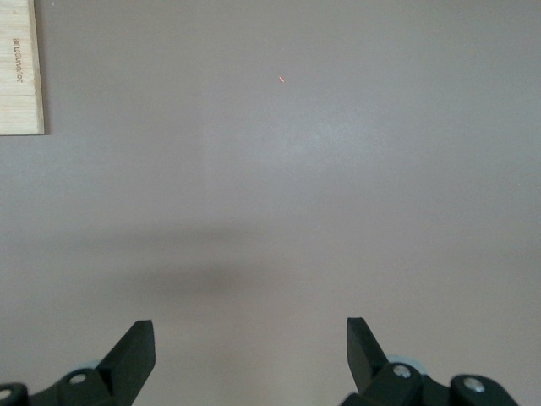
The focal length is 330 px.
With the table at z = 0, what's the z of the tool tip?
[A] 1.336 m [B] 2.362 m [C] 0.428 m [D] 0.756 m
[C]

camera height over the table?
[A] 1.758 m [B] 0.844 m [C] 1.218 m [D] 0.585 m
[D]

